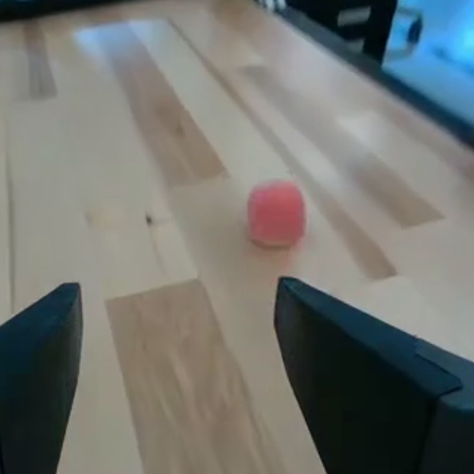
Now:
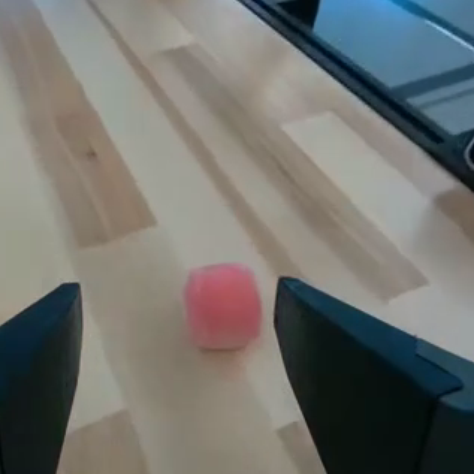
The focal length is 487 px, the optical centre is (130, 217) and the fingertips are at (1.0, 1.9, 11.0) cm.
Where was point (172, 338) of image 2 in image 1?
[236, 240]
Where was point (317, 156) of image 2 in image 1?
[361, 137]
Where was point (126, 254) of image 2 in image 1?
[204, 192]
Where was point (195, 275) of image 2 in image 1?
[255, 191]
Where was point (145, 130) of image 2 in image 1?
[223, 117]
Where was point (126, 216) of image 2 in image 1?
[205, 169]
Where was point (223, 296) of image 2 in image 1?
[276, 205]
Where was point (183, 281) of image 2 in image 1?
[246, 199]
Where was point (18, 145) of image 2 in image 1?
[123, 124]
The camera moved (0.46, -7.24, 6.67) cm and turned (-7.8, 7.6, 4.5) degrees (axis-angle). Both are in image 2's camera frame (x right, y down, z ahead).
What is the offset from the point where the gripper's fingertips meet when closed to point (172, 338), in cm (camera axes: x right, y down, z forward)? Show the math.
In image 1: (236, 240)
Lens distortion: small
Without the rotation = (236, 240) rotated by (7.8, -7.6, -4.5) degrees = (169, 168)
Parallax in y = 168 − 338 = -170 px
Pixels from centre = 168 − 217 = -49 px
Depth = (focal length × move down − pixels from centre × move ahead) ÷ parallax = (487 × (-7.24) − (-49) × 6.67) ÷ (-170) = (-3525.88 − (-326.83)) ÷ (-170) = -3199.05 ÷ (-170) = 18.8 cm
Right of the camera = (x − centre x) × depth ÷ focal length = (172 − 130) × 18.8 ÷ 487 = 1.6 cm
Down from the camera = (y − centre y) × depth ÷ focal length = (338 − 217) × 18.8 ÷ 487 = 4.7 cm
Offset = (right, down, depth) − fingertips = (1.6, 4.7, 18.8) − (1.0, 1.9, 11.0) = (0.6, 2.8, 7.8) cm
Between the fingers? no
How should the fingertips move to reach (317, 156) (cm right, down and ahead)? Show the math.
In image 1: (361, 137)
Lens distortion: small
Without the rotation = (361, 137) rotated by (7.8, -7.6, -4.5) degrees = (283, 58)
Parallax in y = 58 − 156 = -98 px
Pixels from centre = 58 − 217 = -159 px
Depth = (focal length × move down − pixels from centre × move ahead) ÷ parallax = (487 × (-7.24) − (-159) × 6.67) ÷ (-98) = (-3525.88 − (-1060.53)) ÷ (-98) = -2465.35 ÷ (-98) = 25.2 cm
Right of the camera = (x − centre x) × depth ÷ focal length = (317 − 130) × 25.2 ÷ 487 = 9.7 cm
Down from the camera = (y − centre y) × depth ÷ focal length = (156 − 217) × 25.2 ÷ 487 = -3.2 cm
Offset = (right, down, depth) − fingertips = (9.7, -3.2, 25.2) − (1.0, 1.9, 11.0) = (8.7, -5.1, 14.2) cm
Between the fingers? no
